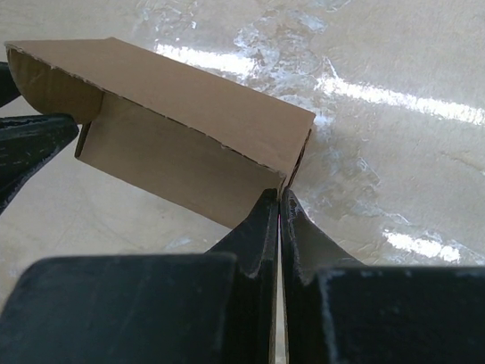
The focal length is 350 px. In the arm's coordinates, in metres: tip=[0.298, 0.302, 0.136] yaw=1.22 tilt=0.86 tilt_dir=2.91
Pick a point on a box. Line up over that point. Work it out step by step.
Box: at (139, 136)
Going straight down, the gripper lands at: (304, 174)
Gap right in the picture ≈ -0.074 m
Gap up in the picture ≈ 0.026 m
Picture right, in the arm's axes = (cos(yaw), sin(yaw)) = (cos(1.22), sin(1.22)) = (0.344, 0.939)
Picture up, in the arm's axes = (-sin(yaw), cos(yaw)) = (-0.939, 0.344)
Move = gap right * picture right + gap up * picture up = -0.074 * (0.344, 0.939) + 0.026 * (-0.939, 0.344) = (-0.050, -0.061) m
Goal = tip + move = (0.298, 0.302) + (-0.050, -0.061) = (0.248, 0.241) m
Distance to move = sqrt((-0.050)^2 + (-0.061)^2) = 0.079 m
Lined up already (within 0.02 m)? 0.079 >= 0.02, so no
